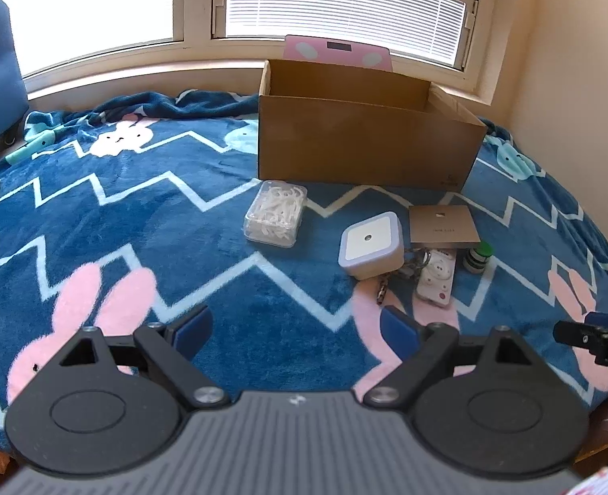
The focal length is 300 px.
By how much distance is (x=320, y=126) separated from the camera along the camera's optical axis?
359 millimetres

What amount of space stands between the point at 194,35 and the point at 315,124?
0.52 m

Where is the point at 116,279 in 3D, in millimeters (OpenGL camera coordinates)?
(-197, -35, -269)

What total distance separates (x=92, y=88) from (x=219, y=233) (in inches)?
24.60

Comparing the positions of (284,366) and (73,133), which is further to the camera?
(73,133)

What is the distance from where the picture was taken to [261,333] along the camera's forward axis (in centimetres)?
25.0

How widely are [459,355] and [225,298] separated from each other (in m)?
0.23

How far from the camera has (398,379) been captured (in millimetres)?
68

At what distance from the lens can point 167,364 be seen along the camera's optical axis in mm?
72

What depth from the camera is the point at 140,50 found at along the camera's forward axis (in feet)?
1.89

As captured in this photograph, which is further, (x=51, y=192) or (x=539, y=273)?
(x=51, y=192)

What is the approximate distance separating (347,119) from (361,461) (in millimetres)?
372

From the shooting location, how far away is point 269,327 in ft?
0.84

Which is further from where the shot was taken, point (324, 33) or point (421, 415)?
point (324, 33)

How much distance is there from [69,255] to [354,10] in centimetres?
80.0

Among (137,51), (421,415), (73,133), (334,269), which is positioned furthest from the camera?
(137,51)

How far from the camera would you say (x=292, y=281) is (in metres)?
0.30

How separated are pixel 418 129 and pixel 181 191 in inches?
13.30

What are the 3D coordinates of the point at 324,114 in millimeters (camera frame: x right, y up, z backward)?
(26, 165, -346)

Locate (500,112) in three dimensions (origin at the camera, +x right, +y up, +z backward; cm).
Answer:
(57.9, 38.5, -66.6)

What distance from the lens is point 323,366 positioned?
234mm

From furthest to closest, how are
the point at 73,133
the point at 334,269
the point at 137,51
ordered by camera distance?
the point at 137,51
the point at 73,133
the point at 334,269

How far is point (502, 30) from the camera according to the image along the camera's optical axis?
1.696 ft
